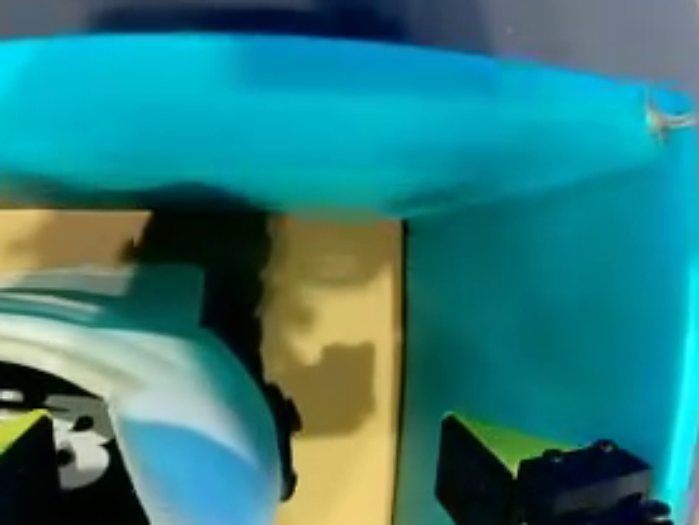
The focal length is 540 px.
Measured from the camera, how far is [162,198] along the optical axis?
0.483 ft

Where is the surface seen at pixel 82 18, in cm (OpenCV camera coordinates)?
(-10.4, -9.7, 17.7)

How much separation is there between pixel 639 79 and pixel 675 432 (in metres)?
0.24

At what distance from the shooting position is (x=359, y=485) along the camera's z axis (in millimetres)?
207

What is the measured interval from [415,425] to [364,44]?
0.531 feet

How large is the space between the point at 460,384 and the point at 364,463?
67 millimetres

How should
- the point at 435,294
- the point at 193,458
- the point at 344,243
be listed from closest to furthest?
the point at 193,458, the point at 435,294, the point at 344,243

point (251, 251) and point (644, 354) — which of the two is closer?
point (644, 354)

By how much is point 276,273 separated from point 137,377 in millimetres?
103

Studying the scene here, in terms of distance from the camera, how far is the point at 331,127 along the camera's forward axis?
0.253 ft

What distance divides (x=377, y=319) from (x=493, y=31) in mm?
140

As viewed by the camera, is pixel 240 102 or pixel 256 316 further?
pixel 256 316

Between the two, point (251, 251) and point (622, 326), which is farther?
point (251, 251)

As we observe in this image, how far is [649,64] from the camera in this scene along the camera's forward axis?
0.26m

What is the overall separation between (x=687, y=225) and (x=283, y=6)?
0.581 ft

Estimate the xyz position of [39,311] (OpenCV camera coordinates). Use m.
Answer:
(-0.070, 0.013, 0.107)

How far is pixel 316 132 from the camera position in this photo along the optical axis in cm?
8.0

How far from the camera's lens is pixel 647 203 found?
0.09 metres

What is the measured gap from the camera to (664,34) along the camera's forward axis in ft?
0.85

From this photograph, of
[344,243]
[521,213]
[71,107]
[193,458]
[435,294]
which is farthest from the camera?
[344,243]

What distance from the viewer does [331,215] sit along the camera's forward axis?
0.630 ft

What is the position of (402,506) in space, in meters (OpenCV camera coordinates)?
(0.025, 0.099, 0.203)

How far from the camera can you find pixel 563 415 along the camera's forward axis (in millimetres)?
112
